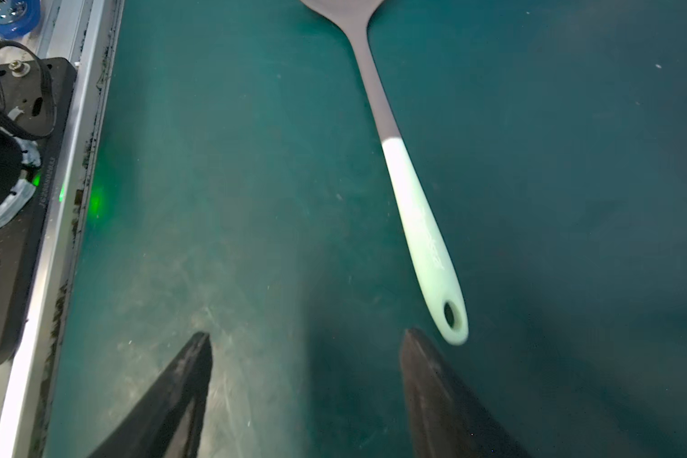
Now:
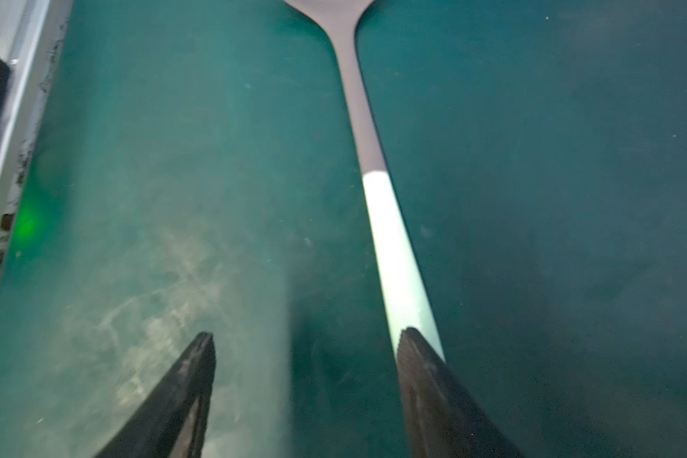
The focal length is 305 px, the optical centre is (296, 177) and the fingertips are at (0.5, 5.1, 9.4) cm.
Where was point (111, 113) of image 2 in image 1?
[163, 102]
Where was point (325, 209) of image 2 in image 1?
[351, 171]
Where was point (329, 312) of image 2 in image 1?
[359, 252]
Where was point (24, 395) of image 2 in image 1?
[114, 324]
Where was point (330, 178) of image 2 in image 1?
[353, 147]
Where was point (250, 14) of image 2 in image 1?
[276, 18]
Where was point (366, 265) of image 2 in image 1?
[388, 213]
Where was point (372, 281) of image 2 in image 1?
[394, 224]
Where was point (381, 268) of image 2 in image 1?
[402, 212]
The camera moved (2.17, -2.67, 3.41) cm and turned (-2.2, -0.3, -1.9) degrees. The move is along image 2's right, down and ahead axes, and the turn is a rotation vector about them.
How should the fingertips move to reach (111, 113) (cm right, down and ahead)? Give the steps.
In image 1: (163, 102)
Lens distortion: small
Without the rotation = (163, 102) rotated by (2.2, 0.3, 1.9) degrees = (166, 85)
Shift in x = 166 - 111 = 55 px
Pixels from centre = 166 - 296 = -130 px
Depth = (focal length · move right - pixels from centre · move ahead) / shift = (305 · 2.17 - (-130) · 3.41) / 55 = (661.85 - (-443.3)) / 55 = 1105.15 / 55 = 20.1 cm
Right of the camera ≈ -12.3 cm
Down from the camera ≈ -3.9 cm
From the fingertips = (right, down, depth) - fingertips = (-12.3, -3.9, 20.1) - (0.5, 5.1, 9.4) = (-12.8, -9.0, 10.7) cm
Between the fingers? no
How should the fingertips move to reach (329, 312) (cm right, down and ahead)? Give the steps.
In image 1: (359, 252)
Lens distortion: small
Without the rotation = (359, 252) rotated by (2.2, 0.3, 1.9) degrees = (358, 242)
Shift in y = 242 - 312 = -70 px
Pixels from centre = 242 - 177 = 65 px
Depth = (focal length · move down - pixels from centre · move ahead) / shift = (305 · (-2.67) - 65 · 3.41) / (-70) = (-814.35 - 221.65) / (-70) = -1036 / (-70) = 14.8 cm
Right of the camera ≈ 1.6 cm
Down from the camera ≈ 6.2 cm
From the fingertips = (right, down, depth) - fingertips = (1.6, 6.2, 14.8) - (0.5, 5.1, 9.4) = (1.1, 1.1, 5.4) cm
Between the fingers? no
